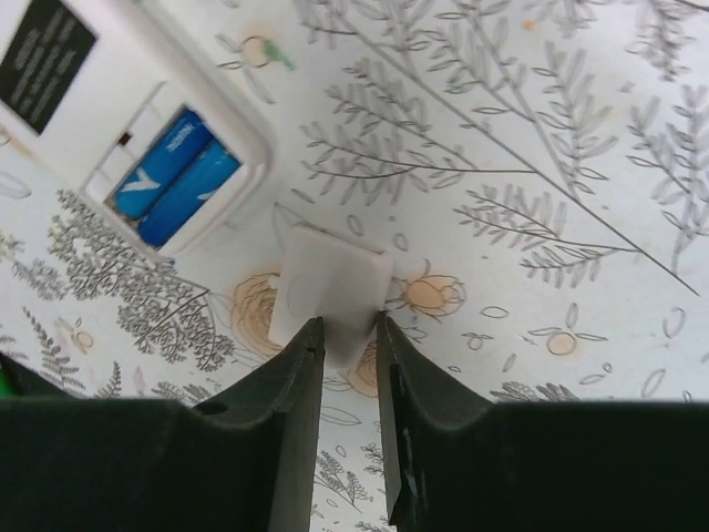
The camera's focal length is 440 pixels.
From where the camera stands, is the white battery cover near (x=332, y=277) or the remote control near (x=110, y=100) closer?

The remote control.

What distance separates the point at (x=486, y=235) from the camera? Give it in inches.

Roughly 5.2 in.

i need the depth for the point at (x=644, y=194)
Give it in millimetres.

Around 120 mm.

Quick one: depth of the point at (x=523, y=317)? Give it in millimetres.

144 mm.

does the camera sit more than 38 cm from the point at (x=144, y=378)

nope

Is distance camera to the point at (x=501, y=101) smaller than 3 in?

nope

